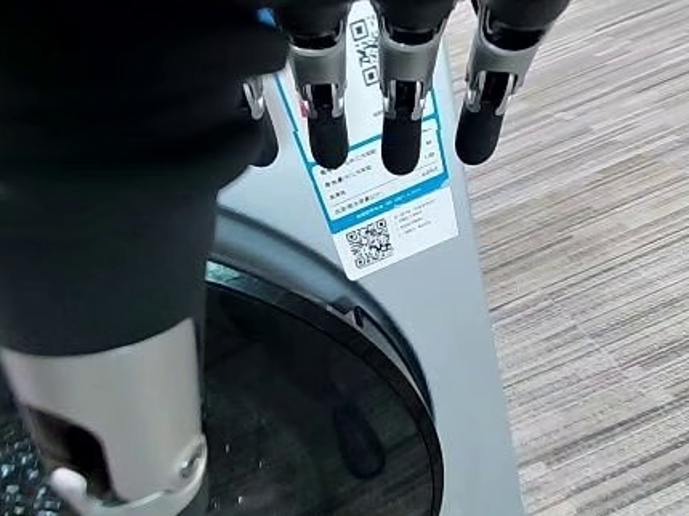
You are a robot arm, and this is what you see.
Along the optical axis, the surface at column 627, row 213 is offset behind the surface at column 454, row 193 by 78 cm.
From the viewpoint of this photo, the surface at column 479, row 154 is 17 cm away.
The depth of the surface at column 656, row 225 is 99 cm.
